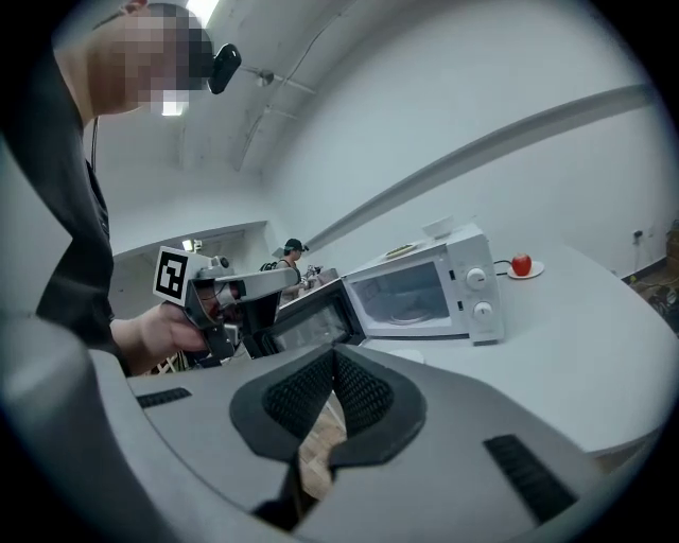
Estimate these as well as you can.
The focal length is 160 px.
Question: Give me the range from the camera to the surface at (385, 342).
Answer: 0.502 m

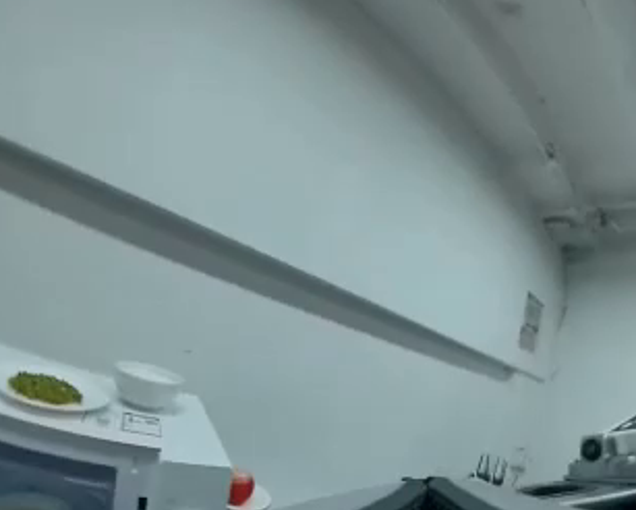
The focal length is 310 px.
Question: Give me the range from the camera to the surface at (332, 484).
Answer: 1.580 m

